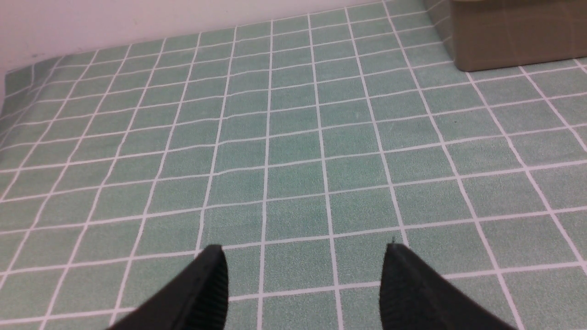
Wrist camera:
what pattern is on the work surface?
White grid lines

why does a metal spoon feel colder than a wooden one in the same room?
Metal conducts heat away from your hand faster than wood does.

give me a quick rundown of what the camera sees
A pale green surface marked with white grid lines fills most of the view, and its middle is empty. Two dark gripper fingertips show at the bottom edge. A brown, boxy object is partly visible at the top right.

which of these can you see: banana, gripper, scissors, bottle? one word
Gripper

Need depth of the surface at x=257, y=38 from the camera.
Looks like 0.52 m.

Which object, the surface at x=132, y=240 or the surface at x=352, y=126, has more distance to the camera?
The surface at x=352, y=126 sits farther back.

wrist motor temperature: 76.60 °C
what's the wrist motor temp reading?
76.60 °C

